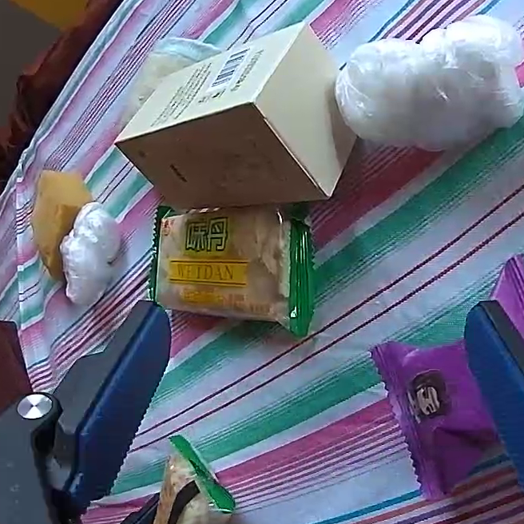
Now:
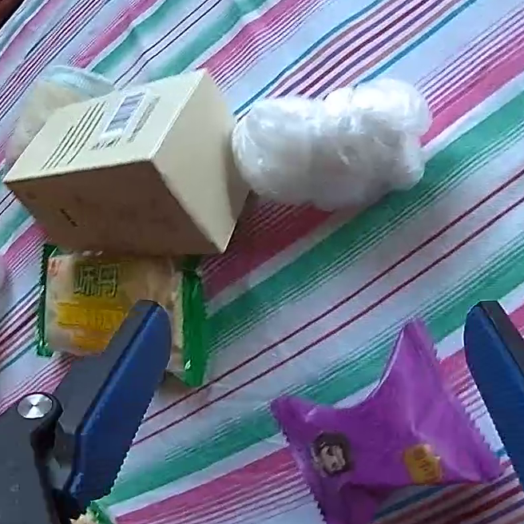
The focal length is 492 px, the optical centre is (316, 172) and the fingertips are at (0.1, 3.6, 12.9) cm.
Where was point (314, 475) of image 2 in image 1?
[411, 424]
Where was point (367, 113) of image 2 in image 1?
[460, 45]
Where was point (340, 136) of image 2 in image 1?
[437, 73]
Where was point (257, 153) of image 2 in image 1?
[359, 98]
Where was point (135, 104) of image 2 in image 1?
[240, 59]
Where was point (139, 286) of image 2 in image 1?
[247, 237]
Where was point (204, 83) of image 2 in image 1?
[305, 33]
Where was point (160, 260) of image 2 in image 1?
[268, 210]
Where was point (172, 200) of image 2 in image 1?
[277, 143]
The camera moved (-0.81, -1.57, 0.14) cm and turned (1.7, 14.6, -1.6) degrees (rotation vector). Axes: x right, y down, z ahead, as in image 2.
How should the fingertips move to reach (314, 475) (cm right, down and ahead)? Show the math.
Same point in image 1: (411, 424)
Lens distortion: too large to triangulate
Depth by eye: about 13.5 cm
Right of the camera: about -0.1 cm
Down from the camera: about 9.6 cm
From the fingertips = (right, down, depth) - fingertips = (-0.1, 9.6, 13.5) - (0.1, 3.6, 12.9) = (-0.2, 6.0, 0.6) cm
Between the fingers? no
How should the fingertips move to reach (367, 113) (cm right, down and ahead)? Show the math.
Same point in image 1: (460, 45)
Lens distortion: too large to triangulate
Depth by eye: about 15.4 cm
Right of the camera = (x - centre x) * depth / focal length = (367 - 316) * 15.4 / 492 = 1.6 cm
Down from the camera = (y - centre y) * depth / focal length = (113 - 172) * 15.4 / 492 = -1.8 cm
From the fingertips = (right, down, depth) - fingertips = (1.6, -1.8, 15.4) - (0.1, 3.6, 12.9) = (1.5, -5.4, 2.5) cm
Between the fingers? no
